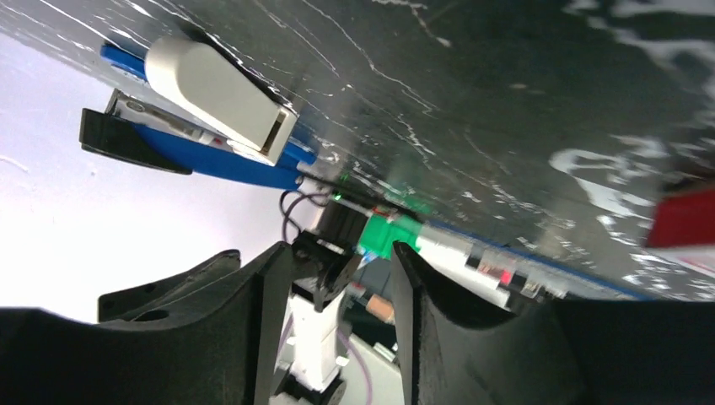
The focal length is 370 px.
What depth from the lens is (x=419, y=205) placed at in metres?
0.322

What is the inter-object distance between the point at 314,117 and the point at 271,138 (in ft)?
0.080

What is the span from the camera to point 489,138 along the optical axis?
105mm

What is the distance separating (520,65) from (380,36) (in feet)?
0.095

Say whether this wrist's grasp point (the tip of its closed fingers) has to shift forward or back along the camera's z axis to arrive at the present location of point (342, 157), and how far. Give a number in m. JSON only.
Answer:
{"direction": "forward", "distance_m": 0.095}

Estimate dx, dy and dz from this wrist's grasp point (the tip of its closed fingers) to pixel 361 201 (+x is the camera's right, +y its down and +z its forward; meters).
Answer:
(0.012, -0.024, 0.325)

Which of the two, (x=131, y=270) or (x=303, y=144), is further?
(x=131, y=270)

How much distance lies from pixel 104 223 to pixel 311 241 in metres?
0.334

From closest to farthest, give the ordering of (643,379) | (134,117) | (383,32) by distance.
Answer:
(643,379) < (383,32) < (134,117)

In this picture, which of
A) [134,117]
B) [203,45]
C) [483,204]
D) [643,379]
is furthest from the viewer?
[134,117]

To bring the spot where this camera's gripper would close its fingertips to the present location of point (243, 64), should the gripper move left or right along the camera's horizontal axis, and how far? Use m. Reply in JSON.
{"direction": "left", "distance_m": 0.035}

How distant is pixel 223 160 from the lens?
0.256 metres

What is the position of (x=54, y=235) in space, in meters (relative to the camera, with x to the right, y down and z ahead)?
(-0.429, 0.042, 0.510)

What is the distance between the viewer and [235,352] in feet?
0.268

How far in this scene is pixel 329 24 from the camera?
0.081m

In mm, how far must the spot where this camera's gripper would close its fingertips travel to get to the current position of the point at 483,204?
91

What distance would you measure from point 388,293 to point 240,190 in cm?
212.7

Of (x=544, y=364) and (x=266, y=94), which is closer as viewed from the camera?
(x=544, y=364)

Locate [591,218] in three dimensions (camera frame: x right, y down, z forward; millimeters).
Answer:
(88, 4, 137)

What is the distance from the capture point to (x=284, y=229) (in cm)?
75.0

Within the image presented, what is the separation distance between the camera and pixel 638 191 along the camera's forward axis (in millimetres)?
96

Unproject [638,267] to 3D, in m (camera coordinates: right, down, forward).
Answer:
(0.145, 0.032, 0.186)

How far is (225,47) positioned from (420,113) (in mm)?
72

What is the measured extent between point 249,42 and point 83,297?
0.623m

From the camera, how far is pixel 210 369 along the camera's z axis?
6.8 centimetres

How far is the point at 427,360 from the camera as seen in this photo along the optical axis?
7.6cm

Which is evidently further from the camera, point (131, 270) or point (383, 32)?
point (131, 270)
